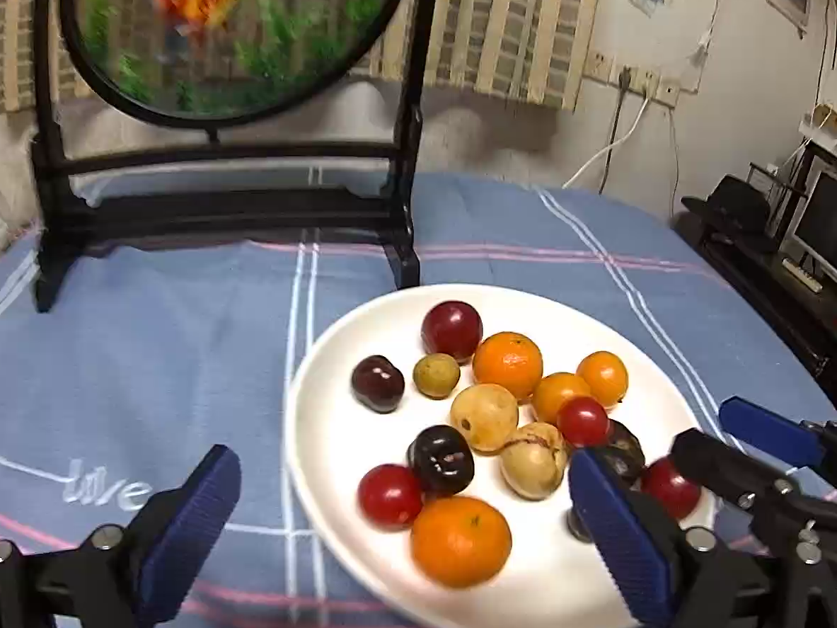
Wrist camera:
Q: how wide the red cherry tomato is?
A: about 2.9 centimetres
Q: Of the blue striped tablecloth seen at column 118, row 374 and the white plate, which is a longer way from the camera?
A: the blue striped tablecloth
